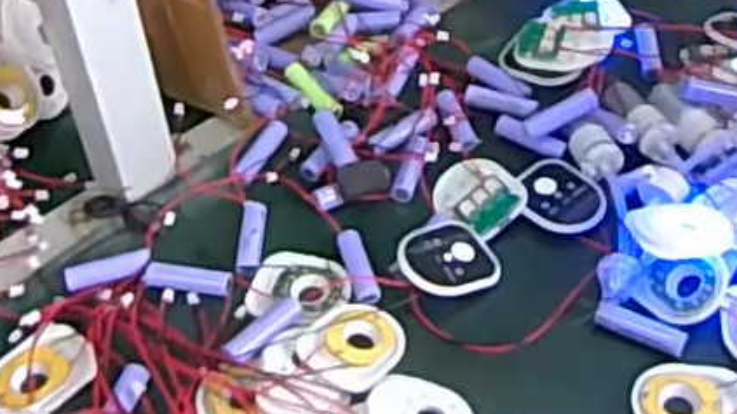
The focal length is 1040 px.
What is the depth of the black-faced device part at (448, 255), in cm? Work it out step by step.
Opposite edges: (396, 263), (500, 263)
Real size ≈ 6.0 cm
Size in the image = 500 − 396 = 104 px
Depth = focal length × real size / size in the image = 1040 × 6.0 / 104 = 60.0 cm
